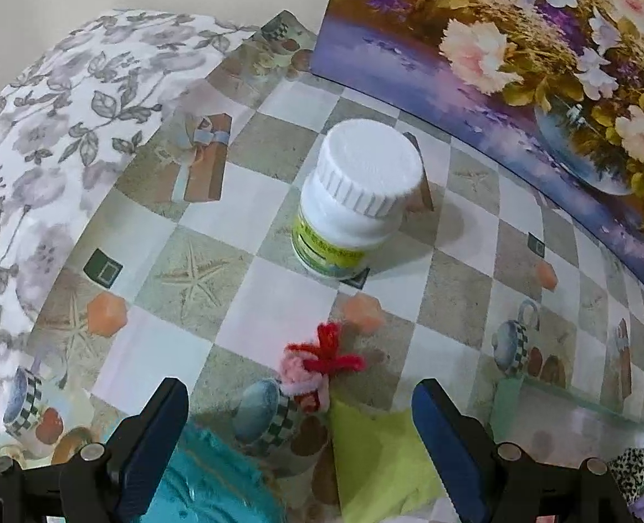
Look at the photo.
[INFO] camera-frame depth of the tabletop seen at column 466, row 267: 27 centimeters.
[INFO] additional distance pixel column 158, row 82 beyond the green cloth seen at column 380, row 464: 10 centimeters.
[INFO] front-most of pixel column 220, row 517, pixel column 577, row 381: Pixel column 220, row 517.
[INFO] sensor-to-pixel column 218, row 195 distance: 25 centimeters.
